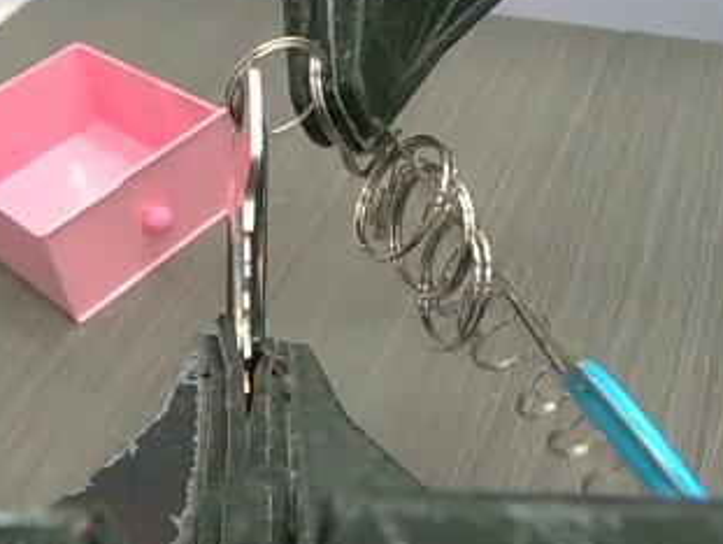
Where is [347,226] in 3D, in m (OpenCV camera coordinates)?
(-0.010, -0.030, 0.598)

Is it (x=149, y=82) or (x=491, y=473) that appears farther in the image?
(x=149, y=82)

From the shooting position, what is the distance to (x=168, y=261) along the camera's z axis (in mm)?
584

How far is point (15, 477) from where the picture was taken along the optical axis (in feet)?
1.537

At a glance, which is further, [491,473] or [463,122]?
[463,122]

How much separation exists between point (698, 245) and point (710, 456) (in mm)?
153

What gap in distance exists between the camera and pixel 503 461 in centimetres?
46.2

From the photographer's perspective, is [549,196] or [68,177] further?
[68,177]

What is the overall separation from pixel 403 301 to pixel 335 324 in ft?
0.140

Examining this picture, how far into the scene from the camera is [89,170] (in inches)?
25.71

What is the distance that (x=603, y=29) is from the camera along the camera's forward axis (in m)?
0.752

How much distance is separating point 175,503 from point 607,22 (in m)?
0.775

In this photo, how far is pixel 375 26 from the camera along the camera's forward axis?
0.502ft

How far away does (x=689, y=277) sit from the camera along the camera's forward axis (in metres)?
0.547

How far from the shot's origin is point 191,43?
30.99 inches

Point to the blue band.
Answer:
(633,431)

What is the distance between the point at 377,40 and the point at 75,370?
415mm

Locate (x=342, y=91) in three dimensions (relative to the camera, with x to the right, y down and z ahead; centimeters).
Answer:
(-0.3, -3.0, 15.0)
